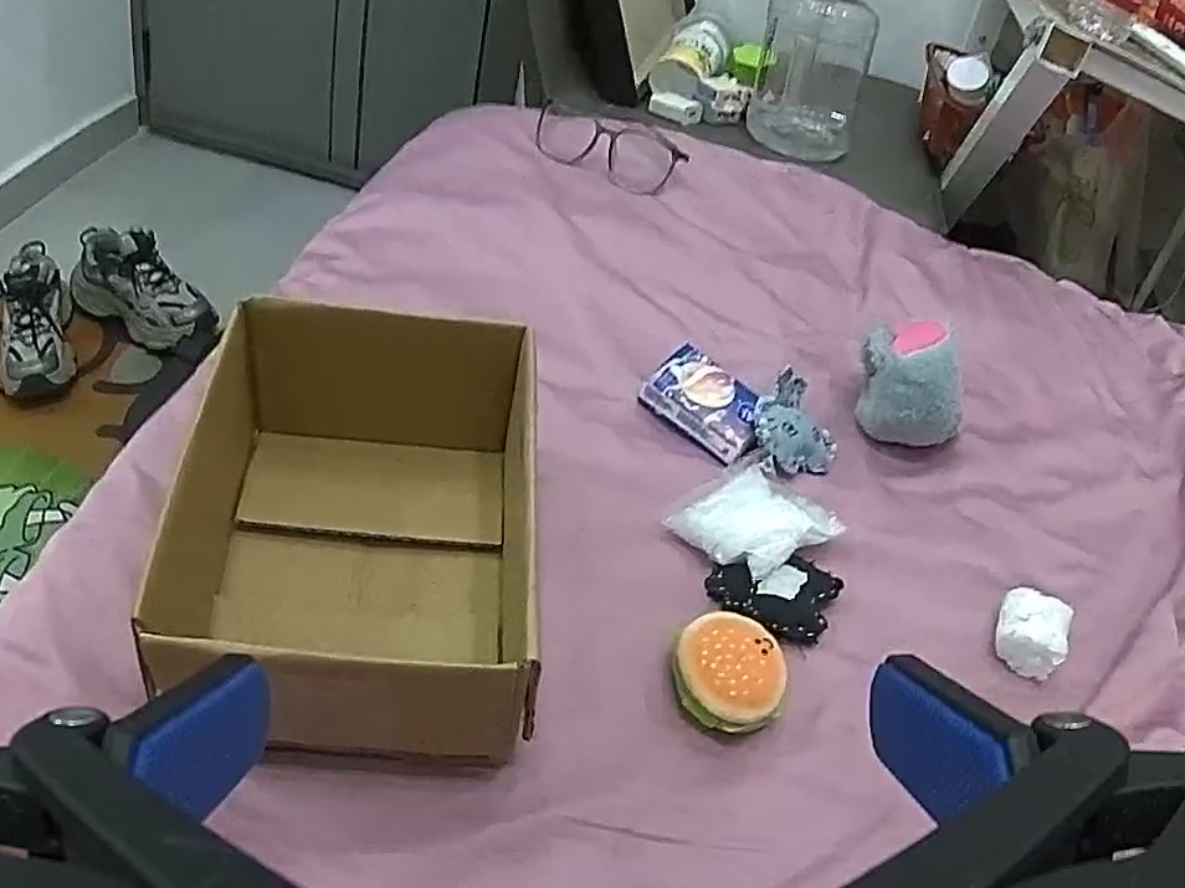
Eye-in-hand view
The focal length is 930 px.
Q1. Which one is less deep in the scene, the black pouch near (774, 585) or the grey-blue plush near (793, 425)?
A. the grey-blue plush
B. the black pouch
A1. B. the black pouch

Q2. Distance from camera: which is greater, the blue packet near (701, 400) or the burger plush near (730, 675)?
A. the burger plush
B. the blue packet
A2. B. the blue packet

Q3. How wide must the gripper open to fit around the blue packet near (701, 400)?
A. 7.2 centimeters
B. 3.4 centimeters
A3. A. 7.2 centimeters

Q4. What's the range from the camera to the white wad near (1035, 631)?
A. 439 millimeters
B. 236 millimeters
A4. A. 439 millimeters

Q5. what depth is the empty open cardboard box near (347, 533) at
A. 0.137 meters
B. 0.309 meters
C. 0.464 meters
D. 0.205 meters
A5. C. 0.464 meters

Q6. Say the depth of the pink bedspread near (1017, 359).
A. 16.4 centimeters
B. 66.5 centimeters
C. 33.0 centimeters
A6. B. 66.5 centimeters

